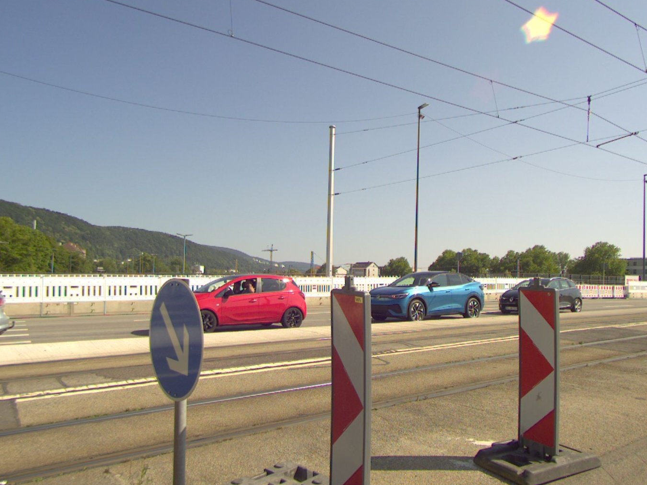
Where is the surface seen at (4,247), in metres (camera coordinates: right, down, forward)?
(-44.71, 0.71, 63.31)

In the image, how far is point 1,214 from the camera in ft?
209

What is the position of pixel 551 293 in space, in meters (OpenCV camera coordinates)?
(1.51, 0.33, 3.22)

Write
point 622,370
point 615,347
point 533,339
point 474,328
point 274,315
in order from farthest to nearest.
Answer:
point 274,315 > point 474,328 > point 615,347 > point 622,370 > point 533,339

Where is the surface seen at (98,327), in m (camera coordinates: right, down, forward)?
(-5.97, 2.16, 12.10)

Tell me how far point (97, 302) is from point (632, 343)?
661 inches

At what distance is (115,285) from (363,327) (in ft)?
38.1

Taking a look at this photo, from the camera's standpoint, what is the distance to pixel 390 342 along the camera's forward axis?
8890mm

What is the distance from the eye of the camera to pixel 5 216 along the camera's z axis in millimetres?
62773

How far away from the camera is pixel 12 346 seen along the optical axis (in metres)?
7.67

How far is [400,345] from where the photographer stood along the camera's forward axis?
27.7ft

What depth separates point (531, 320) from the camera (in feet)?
10.8

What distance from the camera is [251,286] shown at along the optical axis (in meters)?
12.1

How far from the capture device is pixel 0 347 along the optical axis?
7590 mm

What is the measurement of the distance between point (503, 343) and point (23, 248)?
233 feet

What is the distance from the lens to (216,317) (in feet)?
37.5

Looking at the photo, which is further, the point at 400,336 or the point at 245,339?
the point at 400,336

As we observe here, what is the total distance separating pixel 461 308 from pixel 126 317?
36.8ft

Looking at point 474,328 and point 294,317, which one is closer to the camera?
point 474,328

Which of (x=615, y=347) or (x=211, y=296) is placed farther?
(x=211, y=296)

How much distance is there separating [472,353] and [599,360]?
1833 mm

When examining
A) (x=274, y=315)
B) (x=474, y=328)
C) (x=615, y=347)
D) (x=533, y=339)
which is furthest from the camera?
(x=274, y=315)

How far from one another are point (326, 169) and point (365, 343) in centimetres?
1968
